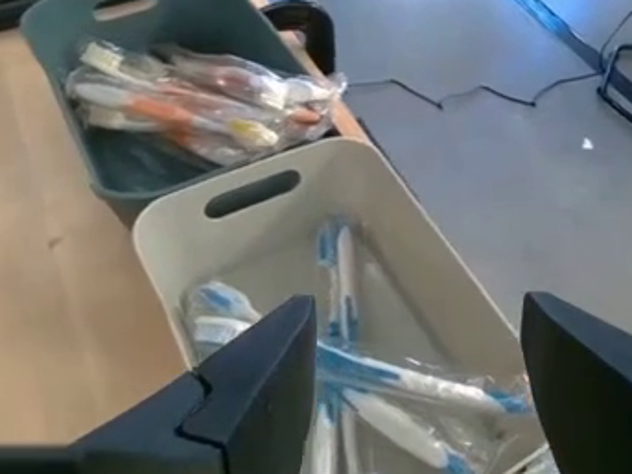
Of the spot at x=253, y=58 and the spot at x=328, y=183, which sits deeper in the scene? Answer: the spot at x=253, y=58
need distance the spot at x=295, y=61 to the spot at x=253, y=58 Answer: 2.1 in
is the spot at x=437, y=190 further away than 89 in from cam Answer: no
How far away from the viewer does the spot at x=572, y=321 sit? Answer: 3.4 in
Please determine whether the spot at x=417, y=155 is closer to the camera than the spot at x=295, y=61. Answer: no
